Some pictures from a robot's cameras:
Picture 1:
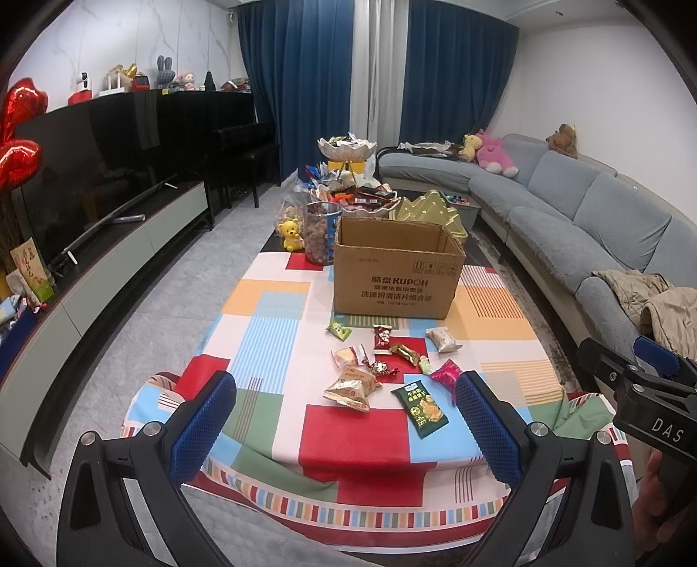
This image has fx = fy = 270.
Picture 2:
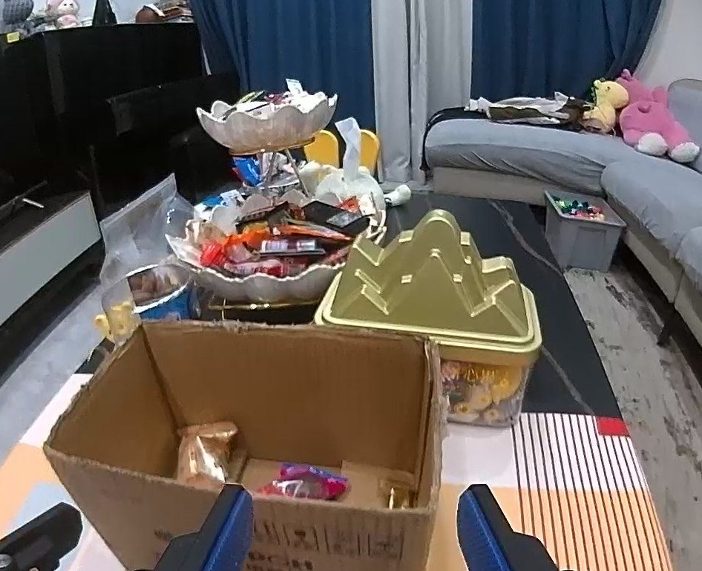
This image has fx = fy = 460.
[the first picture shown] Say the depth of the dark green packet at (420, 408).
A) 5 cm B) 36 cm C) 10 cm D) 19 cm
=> B) 36 cm
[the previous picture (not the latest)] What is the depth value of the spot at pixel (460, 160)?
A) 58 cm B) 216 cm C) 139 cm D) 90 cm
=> B) 216 cm
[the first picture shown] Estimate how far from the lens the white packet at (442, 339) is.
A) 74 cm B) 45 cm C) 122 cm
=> B) 45 cm
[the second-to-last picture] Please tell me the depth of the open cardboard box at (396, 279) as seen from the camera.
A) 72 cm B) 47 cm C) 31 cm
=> B) 47 cm
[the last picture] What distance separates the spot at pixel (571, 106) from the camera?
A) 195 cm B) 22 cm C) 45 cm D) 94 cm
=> A) 195 cm
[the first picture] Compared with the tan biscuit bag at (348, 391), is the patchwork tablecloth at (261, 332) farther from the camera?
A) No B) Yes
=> B) Yes
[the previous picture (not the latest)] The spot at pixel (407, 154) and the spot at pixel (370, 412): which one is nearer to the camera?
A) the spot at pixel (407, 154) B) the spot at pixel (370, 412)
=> B) the spot at pixel (370, 412)
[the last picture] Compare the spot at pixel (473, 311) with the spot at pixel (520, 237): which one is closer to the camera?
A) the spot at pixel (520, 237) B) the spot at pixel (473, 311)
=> B) the spot at pixel (473, 311)
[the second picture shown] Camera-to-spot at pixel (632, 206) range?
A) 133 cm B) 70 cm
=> A) 133 cm
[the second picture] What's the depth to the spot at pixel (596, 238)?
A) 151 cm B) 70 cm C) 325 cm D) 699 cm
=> A) 151 cm
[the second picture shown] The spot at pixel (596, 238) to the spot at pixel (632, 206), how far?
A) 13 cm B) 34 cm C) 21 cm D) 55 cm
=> C) 21 cm
